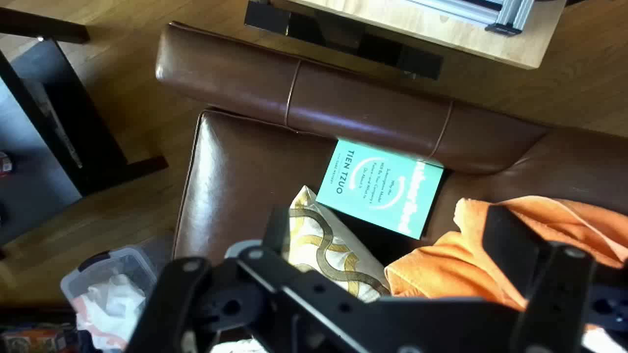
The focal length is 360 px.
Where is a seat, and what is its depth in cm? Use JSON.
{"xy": [235, 186], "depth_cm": 83.2}
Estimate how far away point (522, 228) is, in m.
0.13
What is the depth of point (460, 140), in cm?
62.2
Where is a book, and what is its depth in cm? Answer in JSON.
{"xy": [377, 188], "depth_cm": 76.6}
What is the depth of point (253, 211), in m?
0.83
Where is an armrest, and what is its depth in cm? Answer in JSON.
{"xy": [362, 108], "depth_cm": 62.6}
